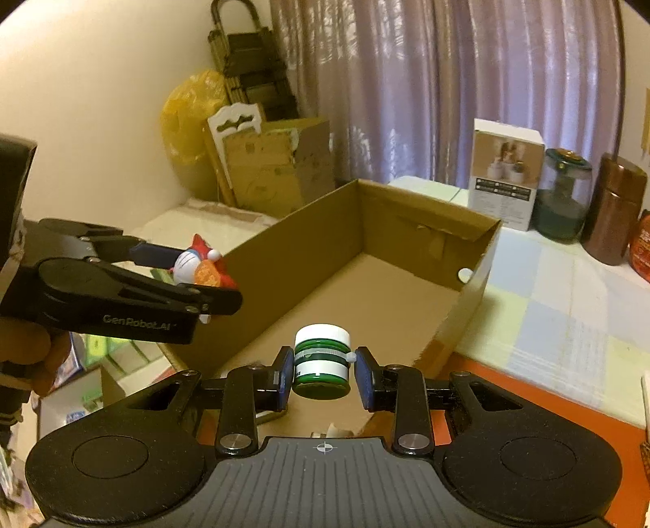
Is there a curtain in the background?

Yes, there is

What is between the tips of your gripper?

A small green and white striped object

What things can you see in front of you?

I can see an open cardboard box, a small green and white object, another gripper holding a small red and white figure, a white and brown box, jars, a checked tablecloth, a yellow plastic bag and a curtain.

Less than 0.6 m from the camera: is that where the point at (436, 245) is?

yes

